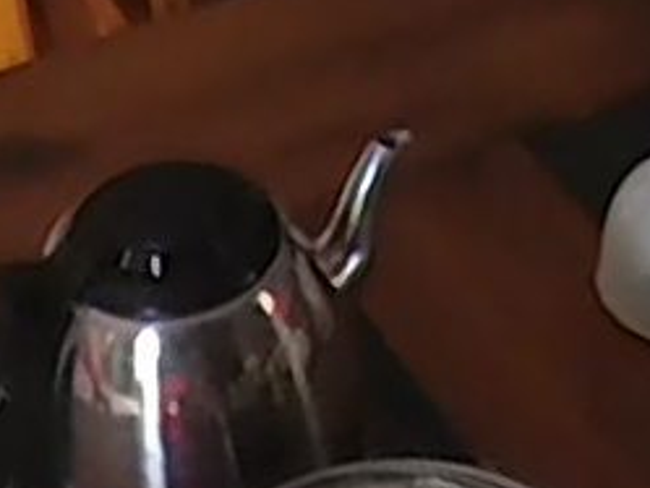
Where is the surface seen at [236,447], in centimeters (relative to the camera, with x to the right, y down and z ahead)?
(-3.3, 7.5, 62.4)

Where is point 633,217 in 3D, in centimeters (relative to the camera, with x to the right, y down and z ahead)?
(13.4, -1.1, 72.2)

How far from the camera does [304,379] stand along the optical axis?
25.29 inches

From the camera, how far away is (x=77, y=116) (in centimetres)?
89.1

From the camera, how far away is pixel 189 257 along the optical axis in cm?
59.4

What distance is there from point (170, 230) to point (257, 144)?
31.2 centimetres

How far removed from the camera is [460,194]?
2.647 feet

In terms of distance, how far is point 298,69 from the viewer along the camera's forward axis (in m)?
0.893

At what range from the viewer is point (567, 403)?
2.307 feet

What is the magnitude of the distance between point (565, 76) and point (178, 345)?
0.367 metres

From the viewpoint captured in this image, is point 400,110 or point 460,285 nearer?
point 460,285

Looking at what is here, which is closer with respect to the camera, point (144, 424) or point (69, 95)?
point (144, 424)

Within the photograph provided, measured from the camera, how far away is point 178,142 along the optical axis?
2.933ft

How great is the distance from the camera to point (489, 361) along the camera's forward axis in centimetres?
72.8

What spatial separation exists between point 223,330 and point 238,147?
0.992ft

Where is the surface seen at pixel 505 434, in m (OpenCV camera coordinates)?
(0.075, 0.079, 0.693)

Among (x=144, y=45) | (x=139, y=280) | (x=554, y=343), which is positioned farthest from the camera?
(x=144, y=45)

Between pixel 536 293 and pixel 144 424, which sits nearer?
pixel 144 424

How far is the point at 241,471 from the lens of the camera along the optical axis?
62.7 cm

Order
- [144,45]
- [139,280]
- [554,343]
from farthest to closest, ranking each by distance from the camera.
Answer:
[144,45], [554,343], [139,280]

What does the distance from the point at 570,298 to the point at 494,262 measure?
0.042 metres

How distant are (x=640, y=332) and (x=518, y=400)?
6.9 cm
